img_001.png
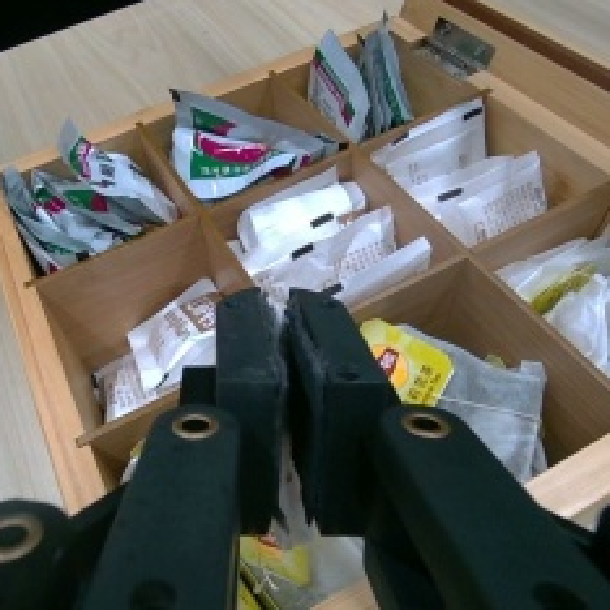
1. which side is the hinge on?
right
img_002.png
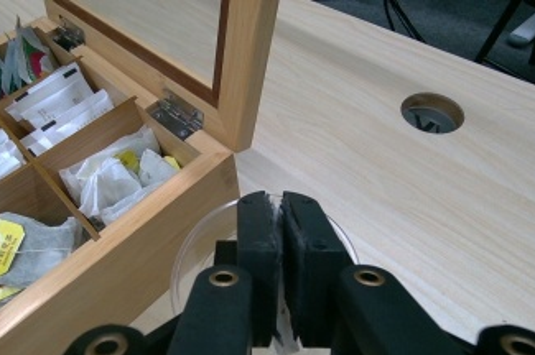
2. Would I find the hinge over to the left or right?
left
